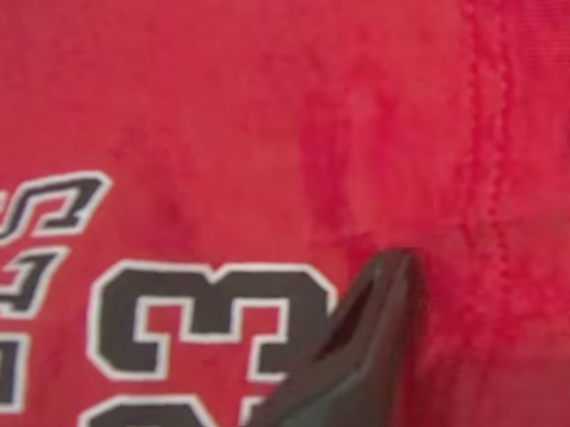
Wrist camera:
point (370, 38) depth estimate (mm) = 104
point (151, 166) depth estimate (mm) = 114
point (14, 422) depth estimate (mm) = 117
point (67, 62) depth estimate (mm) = 122
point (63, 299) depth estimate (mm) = 115
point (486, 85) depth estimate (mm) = 95
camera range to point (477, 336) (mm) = 92
